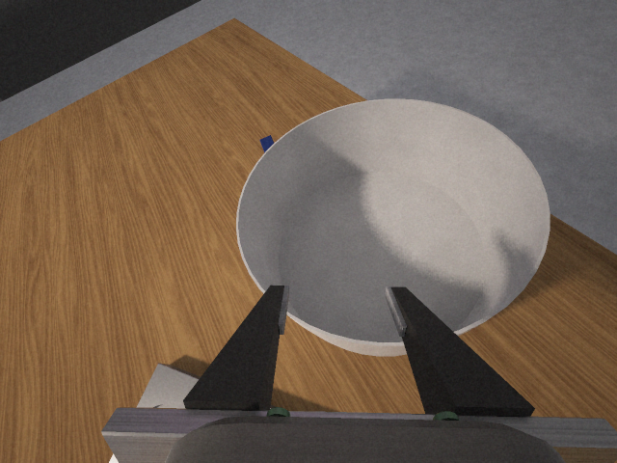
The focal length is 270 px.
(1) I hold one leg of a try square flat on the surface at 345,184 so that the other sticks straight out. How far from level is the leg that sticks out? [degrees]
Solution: 90
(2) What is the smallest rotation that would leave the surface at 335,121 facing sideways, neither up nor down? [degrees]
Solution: 1
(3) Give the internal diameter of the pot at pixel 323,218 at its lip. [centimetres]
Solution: 20.9
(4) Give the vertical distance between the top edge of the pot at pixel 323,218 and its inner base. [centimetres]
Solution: 9.1
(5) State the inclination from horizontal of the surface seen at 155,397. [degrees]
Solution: 0
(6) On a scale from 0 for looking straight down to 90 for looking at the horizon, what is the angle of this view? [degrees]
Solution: 33
